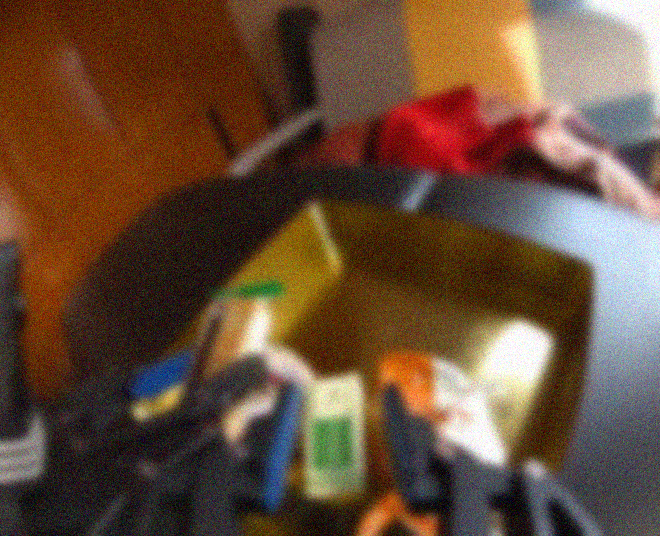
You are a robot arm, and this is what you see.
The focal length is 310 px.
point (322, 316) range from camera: 11.0 inches
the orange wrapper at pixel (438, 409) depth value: 5.0 inches
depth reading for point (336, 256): 13.1 inches
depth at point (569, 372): 5.8 inches
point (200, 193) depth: 27.8 inches
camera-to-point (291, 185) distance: 20.9 inches
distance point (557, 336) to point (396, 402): 7.1 inches
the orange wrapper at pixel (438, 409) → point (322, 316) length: 6.5 inches
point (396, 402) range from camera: 3.8 inches
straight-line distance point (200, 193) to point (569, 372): 30.8 inches
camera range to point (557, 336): 7.3 inches
